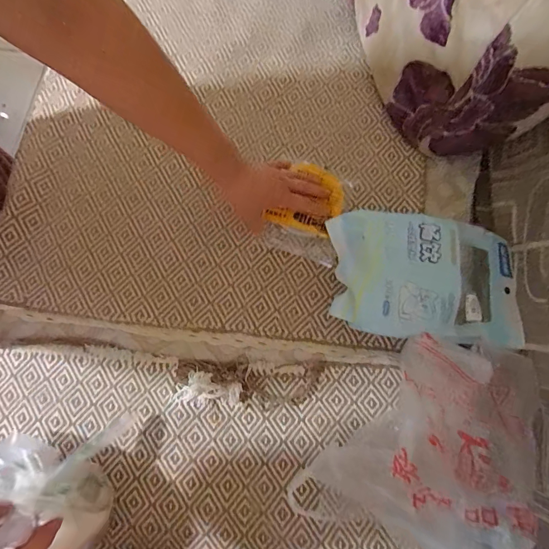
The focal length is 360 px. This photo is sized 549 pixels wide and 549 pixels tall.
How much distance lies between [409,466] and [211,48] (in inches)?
25.15

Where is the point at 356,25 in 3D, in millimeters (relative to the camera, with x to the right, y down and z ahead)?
(132, -401, 579)

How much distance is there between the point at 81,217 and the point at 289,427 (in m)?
0.41

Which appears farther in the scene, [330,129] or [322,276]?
[330,129]

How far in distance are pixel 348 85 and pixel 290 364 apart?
42.9 centimetres

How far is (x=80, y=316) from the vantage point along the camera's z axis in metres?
0.49

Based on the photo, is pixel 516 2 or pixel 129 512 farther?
pixel 129 512

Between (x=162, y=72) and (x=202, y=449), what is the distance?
0.41m

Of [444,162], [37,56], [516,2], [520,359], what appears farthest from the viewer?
[444,162]

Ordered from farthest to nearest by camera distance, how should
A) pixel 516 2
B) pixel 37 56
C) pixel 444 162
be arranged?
1. pixel 444 162
2. pixel 516 2
3. pixel 37 56

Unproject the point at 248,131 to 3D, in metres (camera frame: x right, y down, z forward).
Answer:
(-0.040, -0.218, 0.548)

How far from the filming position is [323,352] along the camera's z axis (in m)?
0.47

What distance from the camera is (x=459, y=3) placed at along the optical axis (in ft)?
1.31

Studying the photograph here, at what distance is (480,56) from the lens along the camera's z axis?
40.9cm

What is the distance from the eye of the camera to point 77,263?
50.8 cm

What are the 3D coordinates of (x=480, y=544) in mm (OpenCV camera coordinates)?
(209, 275, 365)

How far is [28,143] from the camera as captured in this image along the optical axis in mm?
546

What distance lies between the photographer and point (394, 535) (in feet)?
1.36

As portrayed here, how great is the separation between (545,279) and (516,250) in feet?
0.18

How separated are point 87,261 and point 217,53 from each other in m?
0.38

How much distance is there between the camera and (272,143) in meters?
0.54

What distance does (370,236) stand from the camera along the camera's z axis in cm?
43.2
